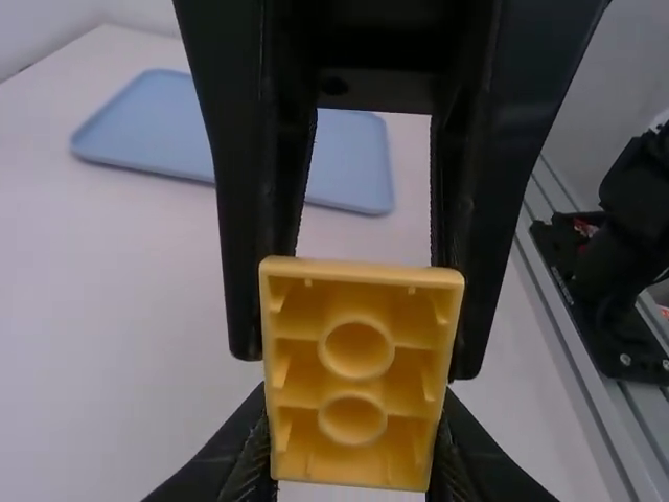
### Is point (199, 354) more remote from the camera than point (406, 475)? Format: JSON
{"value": true}

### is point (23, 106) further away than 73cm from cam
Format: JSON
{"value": false}

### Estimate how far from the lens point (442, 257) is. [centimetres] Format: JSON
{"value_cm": 7.9}

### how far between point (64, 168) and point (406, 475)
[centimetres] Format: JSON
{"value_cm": 49.3}

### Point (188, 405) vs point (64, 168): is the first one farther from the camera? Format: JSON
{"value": false}

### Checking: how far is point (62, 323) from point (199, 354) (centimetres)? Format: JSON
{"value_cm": 10.5}

